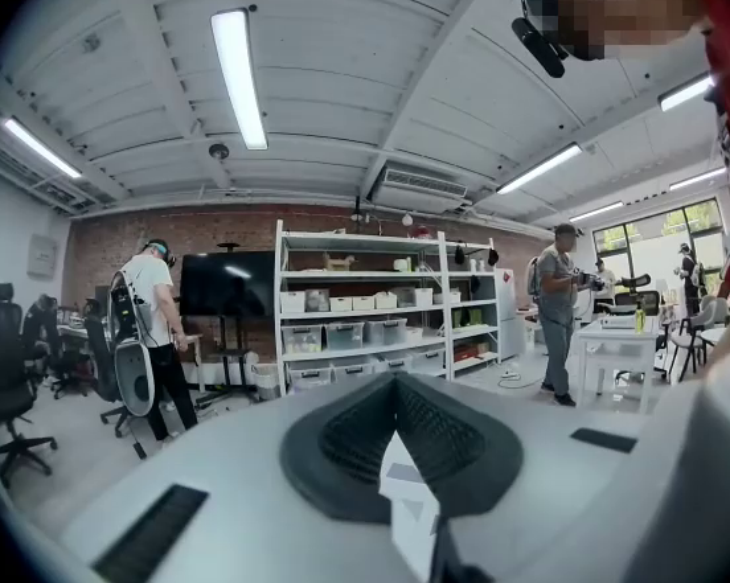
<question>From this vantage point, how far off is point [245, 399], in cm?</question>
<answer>209.3 cm</answer>
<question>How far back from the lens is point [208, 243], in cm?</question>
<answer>238.3 cm</answer>
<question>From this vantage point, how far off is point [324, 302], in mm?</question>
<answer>2116 mm</answer>
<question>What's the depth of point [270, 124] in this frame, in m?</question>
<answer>1.587 m</answer>
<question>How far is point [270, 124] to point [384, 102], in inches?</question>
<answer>45.9 in</answer>
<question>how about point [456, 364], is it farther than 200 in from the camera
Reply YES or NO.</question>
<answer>NO</answer>
